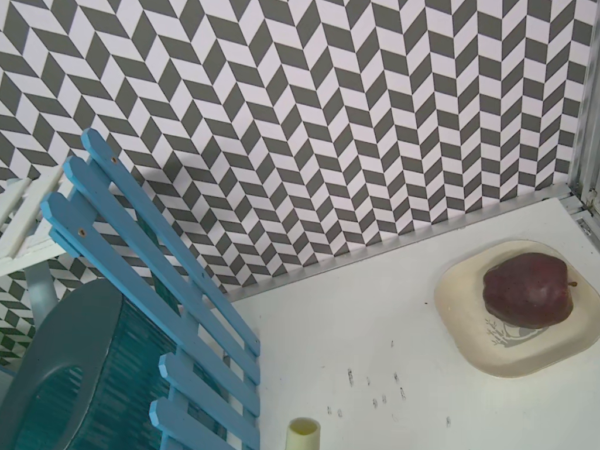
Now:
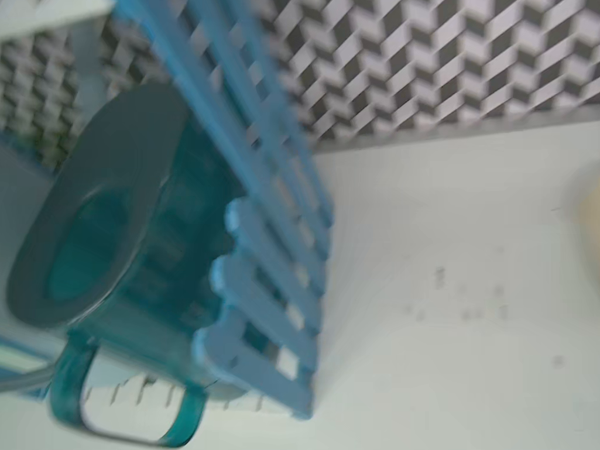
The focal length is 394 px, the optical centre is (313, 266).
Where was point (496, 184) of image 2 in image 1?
[382, 294]
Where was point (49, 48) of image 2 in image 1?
hidden
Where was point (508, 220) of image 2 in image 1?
[395, 321]
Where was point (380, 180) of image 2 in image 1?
[295, 309]
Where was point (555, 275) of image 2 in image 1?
[435, 356]
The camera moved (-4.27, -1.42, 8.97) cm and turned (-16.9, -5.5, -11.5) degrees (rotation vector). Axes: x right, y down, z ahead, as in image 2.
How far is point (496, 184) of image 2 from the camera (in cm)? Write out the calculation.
In image 1: (382, 294)
Lens distortion: small
With the camera's turn undone = (382, 294) rotated by (16.9, 5.5, 11.5) degrees = (428, 194)
Disparity in x = 428 - 496 = -68 px
Pixels from centre = 428 - 313 = 115 px
Depth = (focal length * move right - pixels from centre * move ahead) / disparity = (394 * (-4.27) - 115 * 8.97) / (-68) = (-1682.38 - 1031.55) / (-68) = -2713.93 / (-68) = 39.9 cm
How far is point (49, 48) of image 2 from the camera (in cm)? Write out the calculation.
In image 1: hidden, so can't triangulate
Depth ~ 43.4 cm
